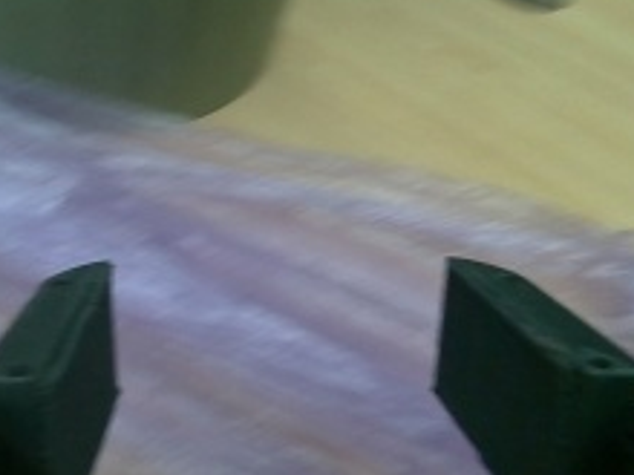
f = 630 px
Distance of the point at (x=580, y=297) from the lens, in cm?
~23.5cm.
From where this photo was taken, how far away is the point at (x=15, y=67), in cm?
~19.8cm.
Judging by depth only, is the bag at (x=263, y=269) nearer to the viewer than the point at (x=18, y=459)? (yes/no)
No.
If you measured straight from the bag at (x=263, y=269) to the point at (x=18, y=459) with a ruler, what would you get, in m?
~0.142m.
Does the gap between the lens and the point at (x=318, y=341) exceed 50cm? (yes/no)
No.
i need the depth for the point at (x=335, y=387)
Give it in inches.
~7.3in.
